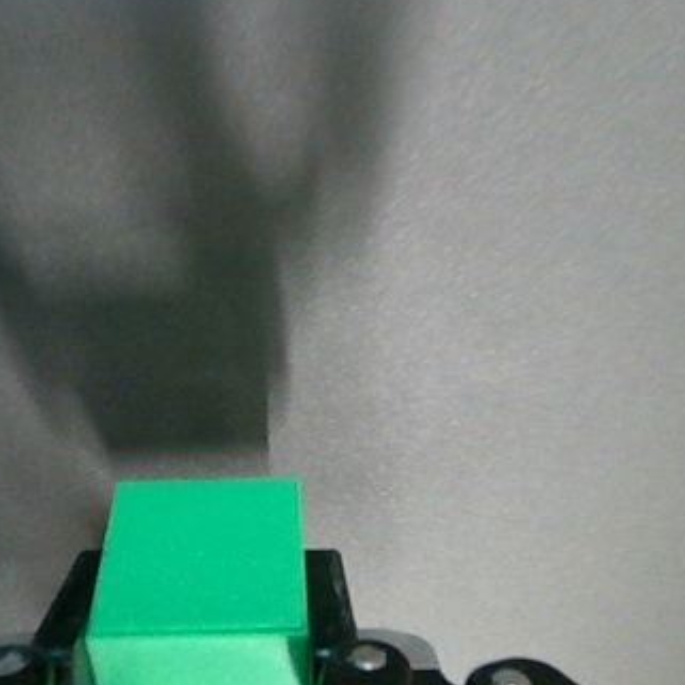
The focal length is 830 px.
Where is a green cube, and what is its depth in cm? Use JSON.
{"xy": [197, 636], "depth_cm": 12.8}
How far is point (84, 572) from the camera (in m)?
0.155
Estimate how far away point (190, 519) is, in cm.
14.5
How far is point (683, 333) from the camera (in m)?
0.168
